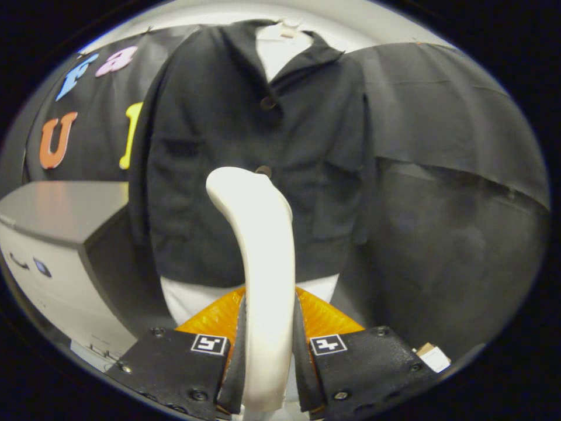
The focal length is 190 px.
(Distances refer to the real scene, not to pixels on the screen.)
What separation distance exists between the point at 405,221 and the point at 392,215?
55mm

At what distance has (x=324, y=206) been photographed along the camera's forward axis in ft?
0.944

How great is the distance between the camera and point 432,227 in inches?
16.06

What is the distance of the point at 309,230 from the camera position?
11.29 inches

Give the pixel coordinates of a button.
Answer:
[263,171]

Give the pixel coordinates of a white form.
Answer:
(281, 46)

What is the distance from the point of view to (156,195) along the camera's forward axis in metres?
0.213

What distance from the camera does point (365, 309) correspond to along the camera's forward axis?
1.925ft

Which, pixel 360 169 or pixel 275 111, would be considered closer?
pixel 275 111

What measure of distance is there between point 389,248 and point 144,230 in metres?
0.658

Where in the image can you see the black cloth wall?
[450, 146]

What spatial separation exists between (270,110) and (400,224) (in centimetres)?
52.7

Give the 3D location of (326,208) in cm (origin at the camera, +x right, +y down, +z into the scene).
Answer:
(7.3, -0.4, 29.0)

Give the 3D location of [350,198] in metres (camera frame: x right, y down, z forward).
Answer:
(0.118, -0.023, 0.303)

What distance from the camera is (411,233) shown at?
470mm

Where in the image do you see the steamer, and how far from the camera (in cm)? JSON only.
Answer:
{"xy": [260, 262], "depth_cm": 11.0}

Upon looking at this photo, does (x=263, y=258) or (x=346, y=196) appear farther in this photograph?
(x=346, y=196)

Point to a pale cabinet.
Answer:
(65,234)

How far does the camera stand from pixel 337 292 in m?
0.724

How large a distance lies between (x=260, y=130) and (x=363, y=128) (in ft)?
0.684

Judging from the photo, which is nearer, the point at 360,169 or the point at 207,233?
the point at 207,233

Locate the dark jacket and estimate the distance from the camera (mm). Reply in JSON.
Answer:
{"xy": [222, 146], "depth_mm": 218}

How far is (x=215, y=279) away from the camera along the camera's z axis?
0.240 metres
